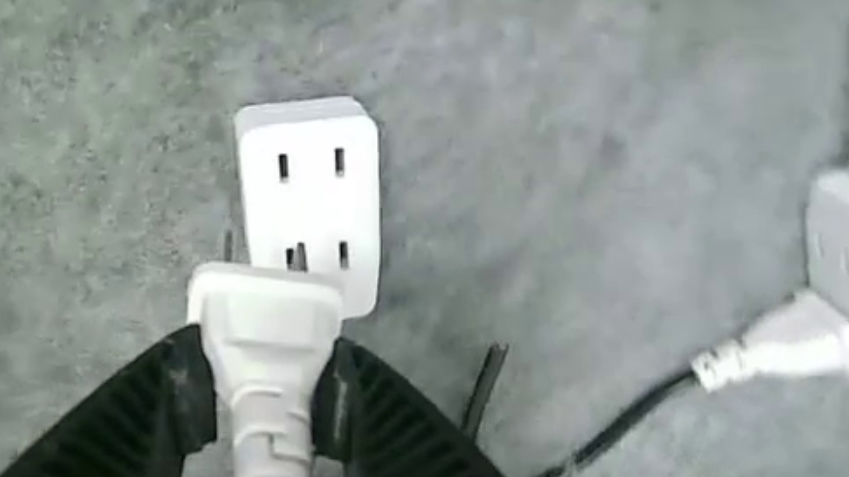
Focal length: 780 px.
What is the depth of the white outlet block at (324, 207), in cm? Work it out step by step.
Actual size ≈ 3.0 cm
Opposite edges: (243, 207), (379, 207)
Size in the image = 379 − 243 = 136 px
Depth = focal length × actual size ÷ size in the image = 780 × 3.0 ÷ 136 = 17.2 cm
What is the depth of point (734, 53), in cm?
19.4
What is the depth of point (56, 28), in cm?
16.8
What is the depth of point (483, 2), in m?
0.180
